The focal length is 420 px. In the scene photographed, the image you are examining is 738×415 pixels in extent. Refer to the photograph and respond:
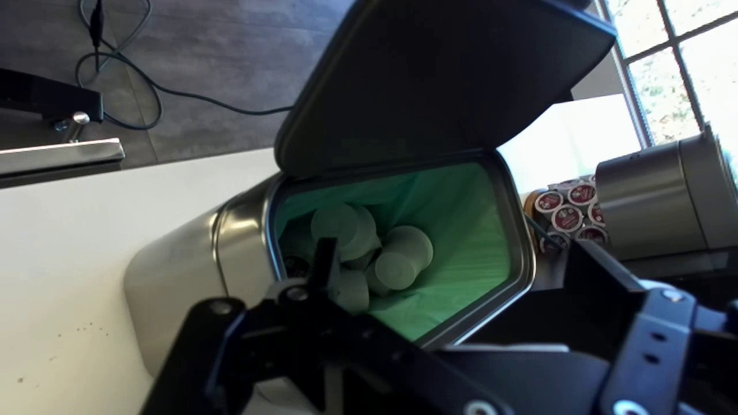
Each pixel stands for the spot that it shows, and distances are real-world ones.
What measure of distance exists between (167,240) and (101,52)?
1.17 m

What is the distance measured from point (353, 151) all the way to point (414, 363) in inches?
5.34

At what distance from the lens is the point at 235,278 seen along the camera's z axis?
0.650 ft

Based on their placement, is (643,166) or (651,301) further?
(643,166)

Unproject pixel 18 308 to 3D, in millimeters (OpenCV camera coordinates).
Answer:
(-234, 66, 280)

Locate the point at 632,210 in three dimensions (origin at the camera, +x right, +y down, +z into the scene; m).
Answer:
(0.312, 0.002, 0.509)

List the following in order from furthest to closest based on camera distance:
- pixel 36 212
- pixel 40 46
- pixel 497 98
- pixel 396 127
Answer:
pixel 40 46
pixel 36 212
pixel 497 98
pixel 396 127

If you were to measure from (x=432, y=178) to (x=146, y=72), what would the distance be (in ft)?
4.00

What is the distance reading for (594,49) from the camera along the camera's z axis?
10.08 inches

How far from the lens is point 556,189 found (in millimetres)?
804

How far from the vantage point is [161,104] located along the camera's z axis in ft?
4.18

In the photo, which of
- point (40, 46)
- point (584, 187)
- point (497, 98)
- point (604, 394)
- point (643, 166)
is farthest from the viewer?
point (40, 46)

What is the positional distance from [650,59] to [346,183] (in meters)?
4.21

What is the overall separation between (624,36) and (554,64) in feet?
13.65

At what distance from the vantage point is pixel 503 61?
204 mm

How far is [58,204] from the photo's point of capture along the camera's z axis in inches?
12.18

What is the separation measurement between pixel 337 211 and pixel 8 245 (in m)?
0.22

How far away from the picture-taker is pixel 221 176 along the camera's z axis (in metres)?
0.40

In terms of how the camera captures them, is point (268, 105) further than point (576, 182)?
Yes

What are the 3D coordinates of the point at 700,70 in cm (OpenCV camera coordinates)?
(254.6, -107.6, 328.4)

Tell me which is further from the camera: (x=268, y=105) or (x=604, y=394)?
(x=268, y=105)

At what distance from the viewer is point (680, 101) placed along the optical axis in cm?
345.7

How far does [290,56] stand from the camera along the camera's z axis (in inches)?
65.99
